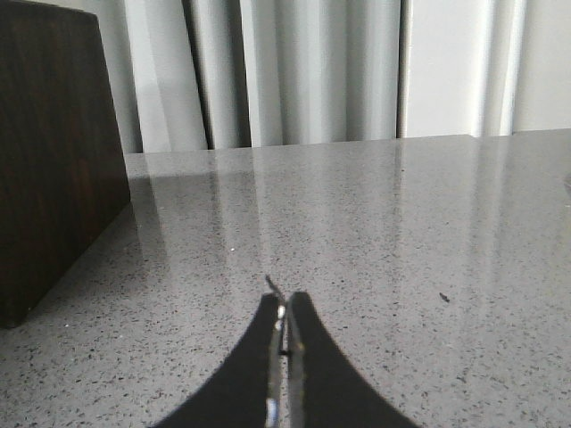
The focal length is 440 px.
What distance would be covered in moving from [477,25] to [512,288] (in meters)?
0.523

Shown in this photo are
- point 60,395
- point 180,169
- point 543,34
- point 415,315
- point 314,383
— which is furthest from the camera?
point 543,34

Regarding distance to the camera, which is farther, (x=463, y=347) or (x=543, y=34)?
(x=543, y=34)

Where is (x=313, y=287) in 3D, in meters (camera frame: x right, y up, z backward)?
(0.018, -0.061, -0.319)

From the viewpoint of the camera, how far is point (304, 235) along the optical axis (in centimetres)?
40.5

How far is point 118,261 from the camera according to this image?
375 mm

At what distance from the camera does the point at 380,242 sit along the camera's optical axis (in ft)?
1.251

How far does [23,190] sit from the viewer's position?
0.303 m

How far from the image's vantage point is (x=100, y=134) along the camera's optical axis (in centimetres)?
43.5

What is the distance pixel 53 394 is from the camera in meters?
0.235

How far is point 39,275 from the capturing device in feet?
1.053

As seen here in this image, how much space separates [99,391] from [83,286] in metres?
0.124

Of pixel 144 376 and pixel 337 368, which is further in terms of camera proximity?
pixel 144 376

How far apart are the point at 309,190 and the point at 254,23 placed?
11.95 inches

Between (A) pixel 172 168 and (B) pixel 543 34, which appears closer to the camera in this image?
(A) pixel 172 168

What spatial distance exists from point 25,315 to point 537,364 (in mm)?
321

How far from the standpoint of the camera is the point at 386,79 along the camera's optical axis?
72.1 cm

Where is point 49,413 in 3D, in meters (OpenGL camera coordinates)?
(-0.121, -0.106, -0.223)

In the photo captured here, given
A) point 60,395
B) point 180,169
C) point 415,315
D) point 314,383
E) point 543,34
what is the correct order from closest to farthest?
point 314,383, point 60,395, point 415,315, point 180,169, point 543,34

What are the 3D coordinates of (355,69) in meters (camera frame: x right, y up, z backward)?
(0.112, 0.226, -0.736)

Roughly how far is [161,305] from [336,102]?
0.519m

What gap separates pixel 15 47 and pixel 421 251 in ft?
1.098

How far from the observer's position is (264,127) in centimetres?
73.9
